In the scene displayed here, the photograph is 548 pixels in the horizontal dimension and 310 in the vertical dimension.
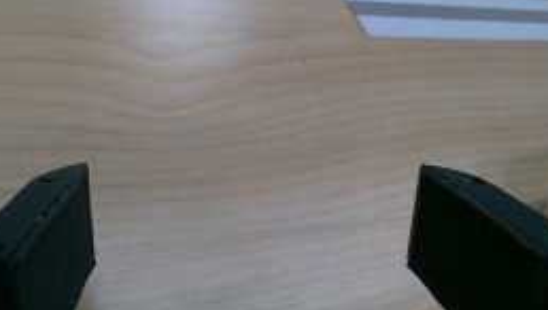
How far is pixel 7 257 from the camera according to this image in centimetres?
5.8

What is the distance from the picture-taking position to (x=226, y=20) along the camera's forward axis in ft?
0.622

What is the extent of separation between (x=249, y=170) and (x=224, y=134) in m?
0.016

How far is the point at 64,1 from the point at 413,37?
15.3 centimetres

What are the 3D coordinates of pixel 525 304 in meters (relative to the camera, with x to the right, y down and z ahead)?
(0.036, 0.022, 0.070)

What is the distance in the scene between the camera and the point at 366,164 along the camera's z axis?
0.540 ft

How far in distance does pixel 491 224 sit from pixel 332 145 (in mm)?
90

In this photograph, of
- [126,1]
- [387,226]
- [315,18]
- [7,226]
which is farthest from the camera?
[315,18]

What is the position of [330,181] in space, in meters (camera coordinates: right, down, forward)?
(0.018, 0.009, 0.155)

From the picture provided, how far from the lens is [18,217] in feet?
0.221

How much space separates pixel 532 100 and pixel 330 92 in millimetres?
101

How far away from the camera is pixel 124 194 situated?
128 millimetres

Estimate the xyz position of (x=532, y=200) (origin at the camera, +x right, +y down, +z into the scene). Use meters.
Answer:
(0.092, 0.017, 0.180)

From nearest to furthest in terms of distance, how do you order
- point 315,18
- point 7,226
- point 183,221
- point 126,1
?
point 7,226
point 183,221
point 126,1
point 315,18

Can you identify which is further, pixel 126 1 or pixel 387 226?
pixel 126 1

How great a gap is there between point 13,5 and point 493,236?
0.550 ft

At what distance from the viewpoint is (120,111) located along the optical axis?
145mm

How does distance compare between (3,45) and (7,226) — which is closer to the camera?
(7,226)

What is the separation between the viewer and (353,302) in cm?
13.1

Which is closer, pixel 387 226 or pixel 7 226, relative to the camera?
pixel 7 226

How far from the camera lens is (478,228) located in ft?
0.262

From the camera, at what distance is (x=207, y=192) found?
137mm
